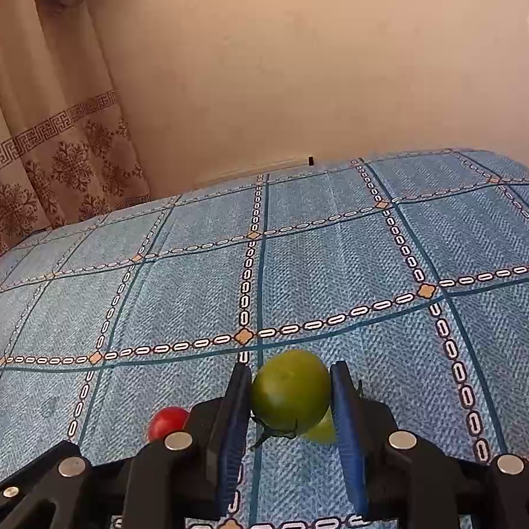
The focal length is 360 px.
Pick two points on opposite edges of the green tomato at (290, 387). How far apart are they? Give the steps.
Physical size ~ 2.9 cm
Opposite edges: (290, 349), (290, 437)
Size in pixels = 437 - 349 = 88 px
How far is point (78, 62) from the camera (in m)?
0.834
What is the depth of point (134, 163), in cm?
111.2
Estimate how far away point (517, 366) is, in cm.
17.2
